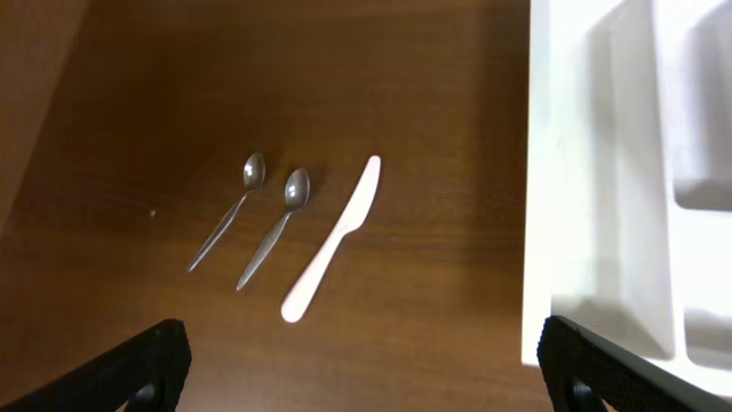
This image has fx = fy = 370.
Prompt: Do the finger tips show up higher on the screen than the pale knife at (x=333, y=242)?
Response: no

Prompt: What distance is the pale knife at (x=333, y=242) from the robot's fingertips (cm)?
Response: 25.7cm

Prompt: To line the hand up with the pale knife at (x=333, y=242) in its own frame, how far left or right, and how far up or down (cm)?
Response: left: 3.2cm and down: 11.2cm

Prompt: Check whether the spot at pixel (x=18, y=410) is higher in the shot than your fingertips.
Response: no

